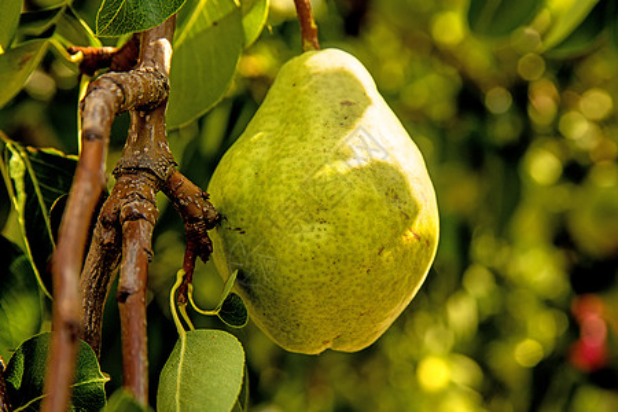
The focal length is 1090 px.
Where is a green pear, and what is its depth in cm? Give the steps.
Position in the image: (324, 209)
Edge pixels: (322, 52), (327, 346)
Size in pixels = sqrt((327 - 322)**2 + (346 - 52)**2) = 294 px
Physical size ~ 9.4 cm
Distance from the camera = focal length * physical size / size in pixels = 1090 * 9.4 / 294 = 34.9 cm
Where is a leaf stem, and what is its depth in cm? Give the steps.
Position in the image: (173, 304)
Edge pixels: (176, 273), (180, 337)
Size in pixels = sqrt((180 - 176)**2 + (337 - 273)**2) = 64 px
Physical size ~ 1.9 cm
Distance from the camera = focal length * physical size / size in pixels = 1090 * 1.9 / 64 = 32.4 cm
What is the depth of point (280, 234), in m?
0.342
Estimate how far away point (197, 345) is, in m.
0.316
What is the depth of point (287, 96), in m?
0.384
